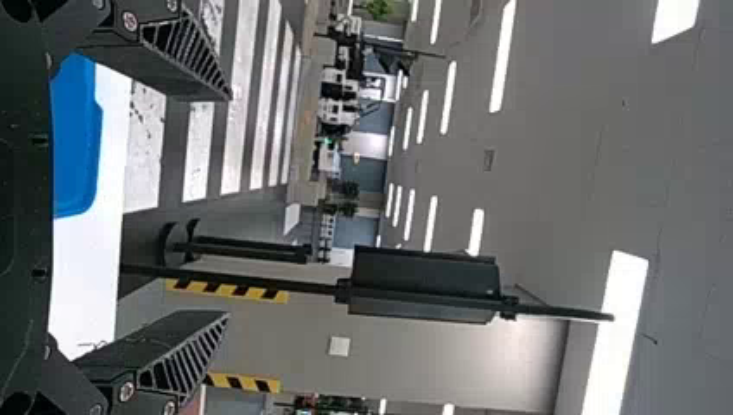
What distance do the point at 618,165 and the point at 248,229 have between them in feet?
11.882

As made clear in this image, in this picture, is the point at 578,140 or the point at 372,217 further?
the point at 372,217

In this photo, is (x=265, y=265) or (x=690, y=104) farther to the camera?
(x=265, y=265)

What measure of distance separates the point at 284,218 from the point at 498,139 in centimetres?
408.1

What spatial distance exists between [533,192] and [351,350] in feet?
6.827

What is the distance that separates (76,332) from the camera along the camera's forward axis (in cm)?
52.4

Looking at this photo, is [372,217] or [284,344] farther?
[372,217]

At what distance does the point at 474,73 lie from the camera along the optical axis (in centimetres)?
555.8

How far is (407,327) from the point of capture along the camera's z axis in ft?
8.191

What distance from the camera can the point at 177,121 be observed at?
2.326m

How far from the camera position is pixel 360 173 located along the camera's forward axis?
1191.7cm

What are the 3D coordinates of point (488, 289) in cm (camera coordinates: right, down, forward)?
(57.9, 40.0, 178.2)

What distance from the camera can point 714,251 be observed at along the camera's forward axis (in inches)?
62.55

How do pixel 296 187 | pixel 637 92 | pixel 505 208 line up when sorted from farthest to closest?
pixel 296 187, pixel 505 208, pixel 637 92

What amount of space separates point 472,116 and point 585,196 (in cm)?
303.4

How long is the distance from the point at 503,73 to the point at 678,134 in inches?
109.65

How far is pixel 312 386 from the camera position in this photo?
2.504 metres

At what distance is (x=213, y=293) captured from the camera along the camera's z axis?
2427 mm

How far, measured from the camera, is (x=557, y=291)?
8.965ft

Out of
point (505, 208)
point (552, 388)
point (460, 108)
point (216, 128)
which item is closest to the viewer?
point (552, 388)

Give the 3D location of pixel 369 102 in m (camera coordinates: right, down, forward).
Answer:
(0.067, -3.208, 11.625)

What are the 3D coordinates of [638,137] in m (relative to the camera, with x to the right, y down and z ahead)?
(1.552, -0.392, 2.116)

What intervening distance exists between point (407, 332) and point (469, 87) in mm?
4396
